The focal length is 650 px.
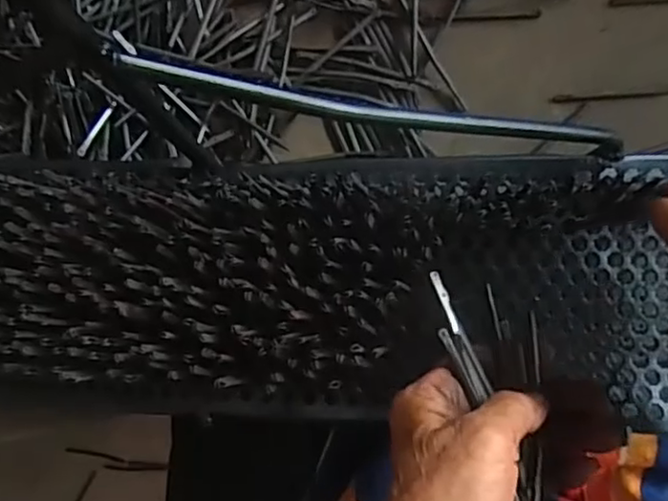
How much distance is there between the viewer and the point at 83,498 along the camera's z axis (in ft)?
3.288

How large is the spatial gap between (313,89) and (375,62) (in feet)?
0.148

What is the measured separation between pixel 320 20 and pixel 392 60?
0.058 m

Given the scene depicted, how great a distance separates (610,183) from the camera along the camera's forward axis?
13.89 inches

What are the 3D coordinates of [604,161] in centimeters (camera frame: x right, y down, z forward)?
(13.9, -4.6, 35.0)

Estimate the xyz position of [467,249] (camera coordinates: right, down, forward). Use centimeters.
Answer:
(7.2, 0.0, 35.8)

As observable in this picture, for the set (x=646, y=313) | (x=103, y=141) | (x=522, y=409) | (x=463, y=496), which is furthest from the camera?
(x=103, y=141)

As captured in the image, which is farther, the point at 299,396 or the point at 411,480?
the point at 299,396

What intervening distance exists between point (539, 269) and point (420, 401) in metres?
0.113

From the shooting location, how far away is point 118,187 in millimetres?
341

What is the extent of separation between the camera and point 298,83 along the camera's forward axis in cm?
44.1

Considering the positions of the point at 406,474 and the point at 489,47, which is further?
the point at 489,47

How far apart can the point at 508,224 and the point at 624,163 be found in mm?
64

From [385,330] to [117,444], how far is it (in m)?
0.793

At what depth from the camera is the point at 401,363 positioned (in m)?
0.363

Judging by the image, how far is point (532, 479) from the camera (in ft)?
1.002

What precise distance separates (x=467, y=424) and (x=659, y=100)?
10.87 inches

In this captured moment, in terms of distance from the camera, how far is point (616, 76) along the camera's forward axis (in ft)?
1.431

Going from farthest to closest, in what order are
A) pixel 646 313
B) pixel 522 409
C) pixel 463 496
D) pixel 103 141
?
1. pixel 103 141
2. pixel 646 313
3. pixel 522 409
4. pixel 463 496

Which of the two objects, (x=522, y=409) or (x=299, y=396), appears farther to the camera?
(x=299, y=396)

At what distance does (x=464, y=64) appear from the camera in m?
0.441

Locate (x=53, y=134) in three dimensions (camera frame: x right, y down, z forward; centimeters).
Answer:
(-19.4, -8.0, 43.7)

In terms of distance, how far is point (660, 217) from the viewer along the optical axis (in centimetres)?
27.0
